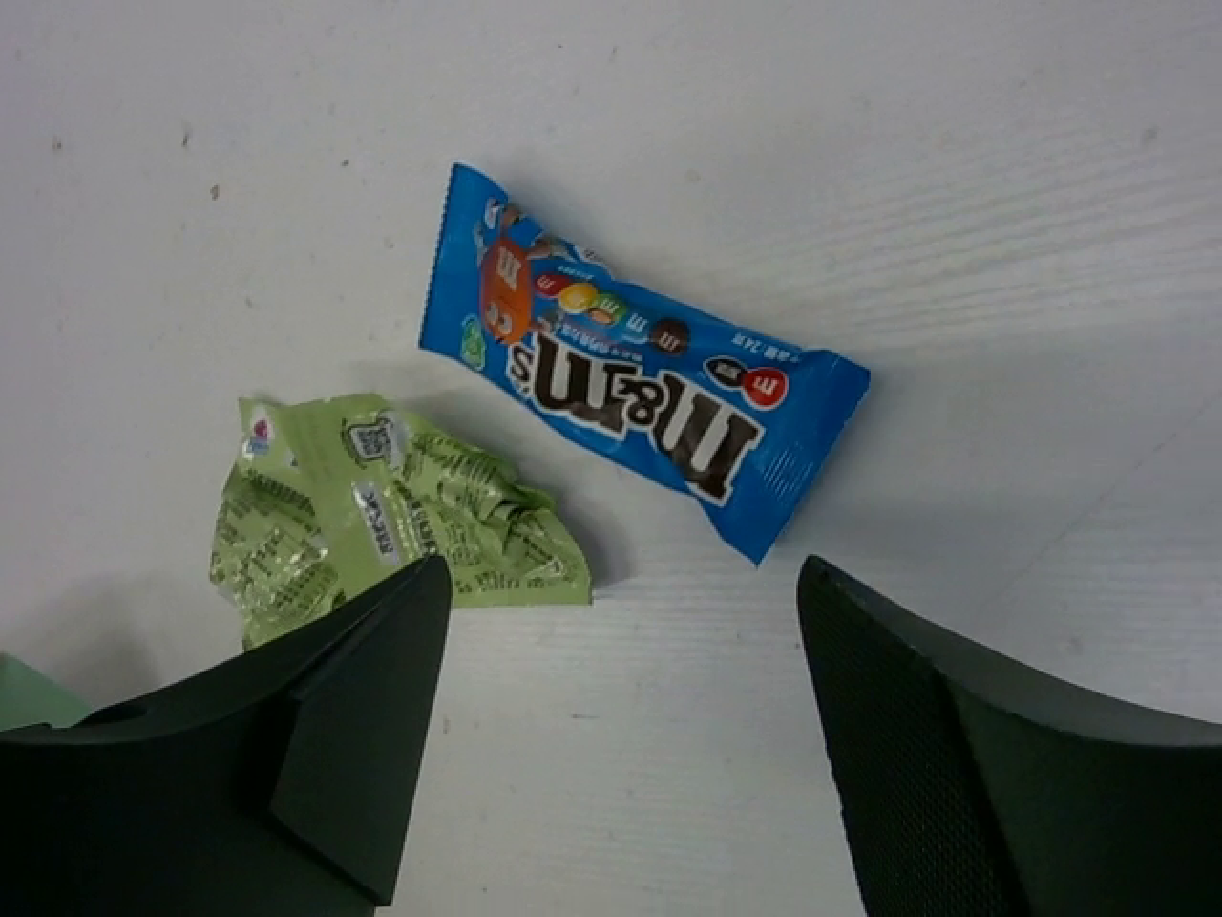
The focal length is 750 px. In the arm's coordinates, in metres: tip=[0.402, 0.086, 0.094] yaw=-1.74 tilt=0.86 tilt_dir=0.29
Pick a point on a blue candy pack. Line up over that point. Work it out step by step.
Blue candy pack: at (640, 392)
Going straight down, the gripper lands at: (737, 505)
Error right in the image: about -0.028 m
Error up in the image: about 0.032 m
Image right, in the arm's axes = (cos(yaw), sin(yaw)) = (cos(-1.74), sin(-1.74)) = (-0.168, -0.986)
Image up, in the arm's axes = (-sin(yaw), cos(yaw)) = (0.986, -0.168)
Move = error right * image right + error up * image up = -0.028 * (-0.168, -0.986) + 0.032 * (0.986, -0.168) = (0.036, 0.022) m
Goal = tip + move = (0.402, 0.086) + (0.036, 0.022) = (0.438, 0.108) m
Distance to move = sqrt(0.036^2 + 0.022^2) = 0.042 m
Lined up to begin with (within 0.02 m)? 0.042 >= 0.02, so no
